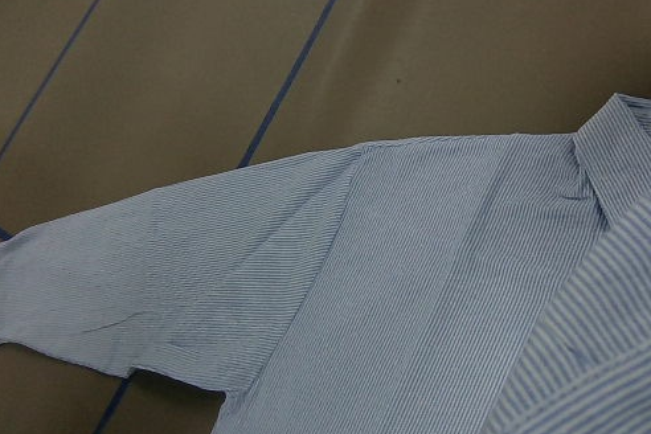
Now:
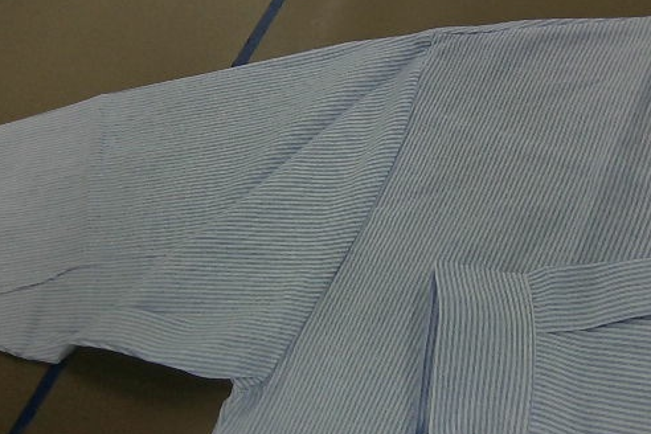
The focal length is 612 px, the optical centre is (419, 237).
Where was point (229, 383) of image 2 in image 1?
[223, 393]
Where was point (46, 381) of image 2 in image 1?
[120, 390]
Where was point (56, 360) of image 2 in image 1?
[125, 376]
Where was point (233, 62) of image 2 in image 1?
[238, 164]
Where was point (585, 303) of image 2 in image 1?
[436, 344]
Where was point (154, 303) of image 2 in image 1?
[182, 339]
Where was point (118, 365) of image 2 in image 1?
[162, 380]
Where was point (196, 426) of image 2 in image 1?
[206, 421]
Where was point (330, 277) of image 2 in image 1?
[288, 323]
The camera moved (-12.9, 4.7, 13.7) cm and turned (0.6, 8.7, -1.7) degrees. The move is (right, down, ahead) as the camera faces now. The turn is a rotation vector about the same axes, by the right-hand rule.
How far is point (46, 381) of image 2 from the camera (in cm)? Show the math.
Match in image 1: (120, 390)
Lens distortion: small
Without the rotation = (120, 390) rotated by (-0.6, -8.7, 1.7) degrees = (-12, 400)
Parallax in x = -12 - 46 = -58 px
Pixels from centre = -12 - 419 = -431 px
Depth = (focal length × move right - pixels from centre × move ahead) / parallax = (612 × (-12.9) - (-431) × 13.7) / (-58) = (-7894.8 - (-5904.7)) / (-58) = -1990.1 / (-58) = 34.3 cm
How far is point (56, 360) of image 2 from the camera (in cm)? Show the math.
Match in image 1: (125, 376)
Lens distortion: small
Without the rotation = (125, 376) rotated by (-0.6, -8.7, 1.7) degrees = (-5, 385)
Parallax in x = -5 - 56 = -61 px
Pixels from centre = -5 - 419 = -424 px
Depth = (focal length × move right - pixels from centre × move ahead) / parallax = (612 × (-12.9) - (-424) × 13.7) / (-61) = (-7894.8 - (-5808.8)) / (-61) = -2086 / (-61) = 34.2 cm
